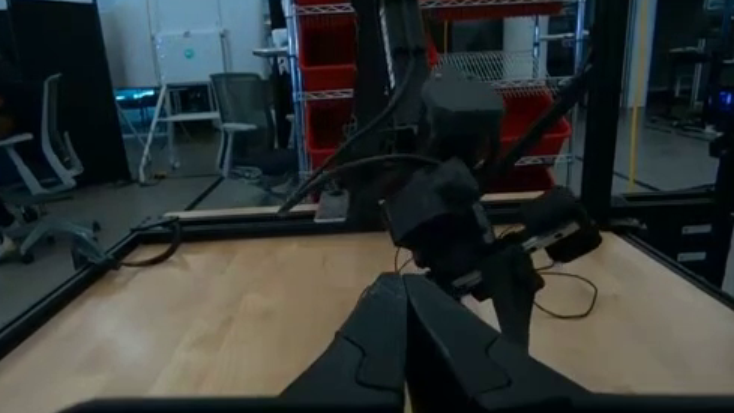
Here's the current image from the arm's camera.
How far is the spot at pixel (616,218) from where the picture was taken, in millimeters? 778 millimeters
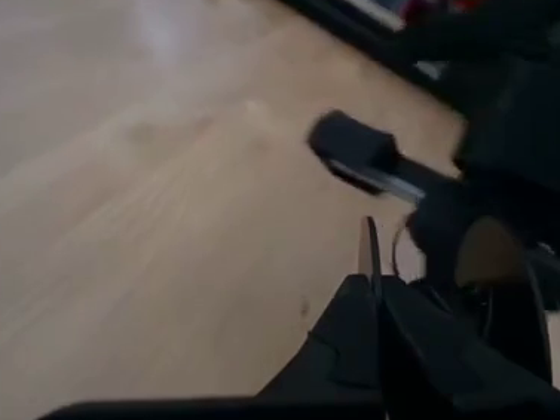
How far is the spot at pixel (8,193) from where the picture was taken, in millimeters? 245 millimeters
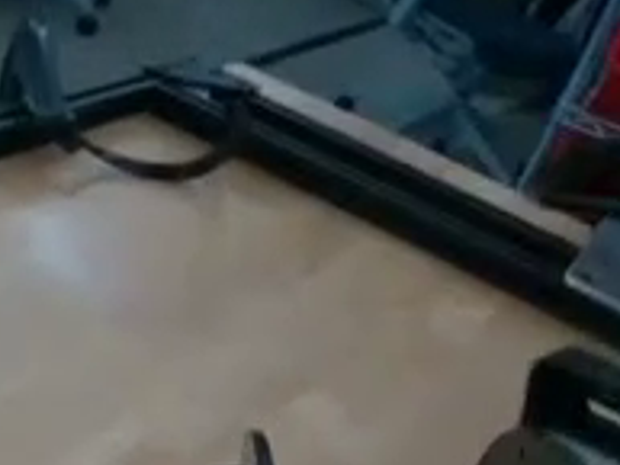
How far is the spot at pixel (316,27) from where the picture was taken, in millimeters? 4249 millimeters
